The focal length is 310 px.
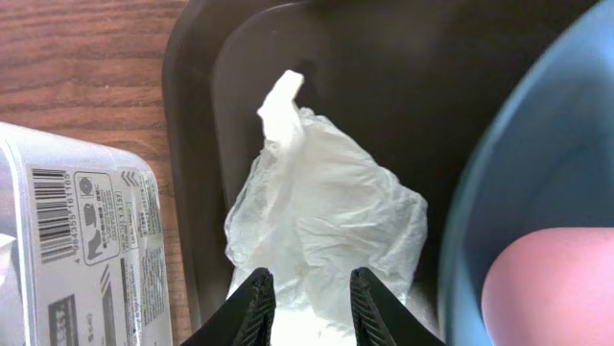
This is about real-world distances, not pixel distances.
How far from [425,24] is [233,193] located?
10.6 cm

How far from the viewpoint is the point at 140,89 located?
13.7 cm

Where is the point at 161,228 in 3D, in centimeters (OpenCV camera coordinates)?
(-5.7, 2.1, 12.1)

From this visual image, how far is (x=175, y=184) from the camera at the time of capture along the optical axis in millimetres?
132

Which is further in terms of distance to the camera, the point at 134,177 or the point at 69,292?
the point at 134,177

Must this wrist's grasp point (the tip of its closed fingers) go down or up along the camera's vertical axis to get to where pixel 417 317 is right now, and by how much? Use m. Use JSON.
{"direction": "down", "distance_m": 0.023}

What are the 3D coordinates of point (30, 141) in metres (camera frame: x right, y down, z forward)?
(-0.067, -0.008, 0.074)

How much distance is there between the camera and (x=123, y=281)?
0.097 metres

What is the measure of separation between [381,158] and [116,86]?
0.396 ft

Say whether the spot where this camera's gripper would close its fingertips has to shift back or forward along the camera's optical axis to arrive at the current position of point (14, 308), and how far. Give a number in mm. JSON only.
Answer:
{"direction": "back", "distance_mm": 32}

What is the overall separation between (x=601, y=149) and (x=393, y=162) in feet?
0.254

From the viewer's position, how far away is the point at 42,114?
140 mm

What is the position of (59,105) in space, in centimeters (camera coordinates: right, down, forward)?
(-11.4, -3.1, 14.0)

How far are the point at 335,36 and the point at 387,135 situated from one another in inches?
1.86

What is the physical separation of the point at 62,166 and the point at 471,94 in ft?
0.462

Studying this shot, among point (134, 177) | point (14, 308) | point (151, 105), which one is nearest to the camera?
point (14, 308)

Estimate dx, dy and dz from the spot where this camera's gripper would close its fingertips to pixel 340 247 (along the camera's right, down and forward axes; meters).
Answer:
(0.012, -0.008, 0.014)

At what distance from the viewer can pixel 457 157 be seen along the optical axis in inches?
4.92

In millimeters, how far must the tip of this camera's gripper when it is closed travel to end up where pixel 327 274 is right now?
15

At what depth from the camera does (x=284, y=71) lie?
0.131 meters

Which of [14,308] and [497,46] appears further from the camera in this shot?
[497,46]

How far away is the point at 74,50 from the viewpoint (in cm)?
14.1

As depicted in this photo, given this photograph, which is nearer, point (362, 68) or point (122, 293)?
point (122, 293)

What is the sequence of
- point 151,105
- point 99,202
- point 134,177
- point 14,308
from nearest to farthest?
point 14,308 → point 99,202 → point 134,177 → point 151,105

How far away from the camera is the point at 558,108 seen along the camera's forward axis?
114 millimetres

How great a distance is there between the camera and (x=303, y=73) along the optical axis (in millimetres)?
131

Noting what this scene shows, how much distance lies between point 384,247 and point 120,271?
0.085m
